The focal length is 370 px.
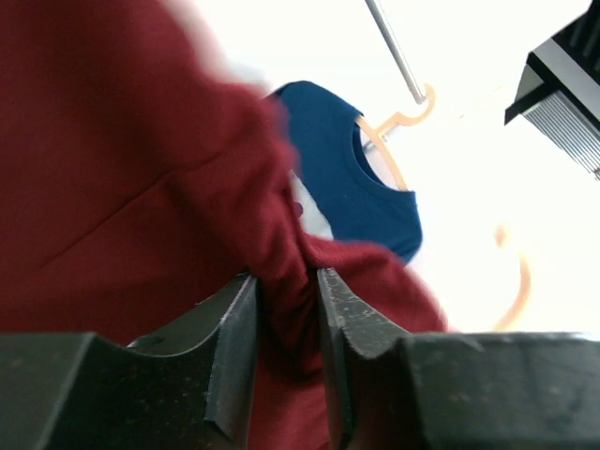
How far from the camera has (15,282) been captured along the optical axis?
0.143 m

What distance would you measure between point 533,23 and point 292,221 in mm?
1341

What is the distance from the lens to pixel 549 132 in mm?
3262

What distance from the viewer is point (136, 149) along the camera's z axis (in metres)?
0.141

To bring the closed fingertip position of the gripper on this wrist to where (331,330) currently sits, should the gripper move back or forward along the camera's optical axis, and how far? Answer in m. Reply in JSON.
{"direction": "back", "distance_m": 0.068}

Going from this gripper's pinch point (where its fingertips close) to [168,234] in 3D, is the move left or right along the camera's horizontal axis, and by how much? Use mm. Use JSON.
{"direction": "left", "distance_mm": 49}

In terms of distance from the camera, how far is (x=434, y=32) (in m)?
0.846

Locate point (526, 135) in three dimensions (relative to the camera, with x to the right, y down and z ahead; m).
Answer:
(1.076, -0.456, 1.746)

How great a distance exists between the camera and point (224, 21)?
58.2 centimetres

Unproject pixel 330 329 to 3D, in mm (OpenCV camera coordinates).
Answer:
(6, 22, 83)

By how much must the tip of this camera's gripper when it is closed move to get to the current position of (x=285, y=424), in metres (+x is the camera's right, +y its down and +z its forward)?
(-0.001, 0.065, 0.002)

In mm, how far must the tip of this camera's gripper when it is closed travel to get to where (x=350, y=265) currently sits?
25

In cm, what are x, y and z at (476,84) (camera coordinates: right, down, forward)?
(59.6, -49.8, 124.4)

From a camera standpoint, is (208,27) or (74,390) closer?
(74,390)

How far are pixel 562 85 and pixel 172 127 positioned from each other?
4.158m

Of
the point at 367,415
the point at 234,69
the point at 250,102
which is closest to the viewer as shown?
the point at 367,415

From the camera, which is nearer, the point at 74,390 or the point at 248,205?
the point at 74,390

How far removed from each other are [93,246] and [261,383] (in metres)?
0.086

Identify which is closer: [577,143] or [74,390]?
[74,390]

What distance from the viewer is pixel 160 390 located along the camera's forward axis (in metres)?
0.051

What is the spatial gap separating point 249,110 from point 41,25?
0.079 meters

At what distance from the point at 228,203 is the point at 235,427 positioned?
2.94 inches

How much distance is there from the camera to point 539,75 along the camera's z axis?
339.4 cm

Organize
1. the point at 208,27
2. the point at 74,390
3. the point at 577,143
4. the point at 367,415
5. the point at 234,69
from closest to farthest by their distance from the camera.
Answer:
the point at 74,390, the point at 367,415, the point at 208,27, the point at 234,69, the point at 577,143

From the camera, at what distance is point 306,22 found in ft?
2.195

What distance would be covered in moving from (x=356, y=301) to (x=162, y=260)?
89 millimetres

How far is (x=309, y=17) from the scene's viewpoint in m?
0.664
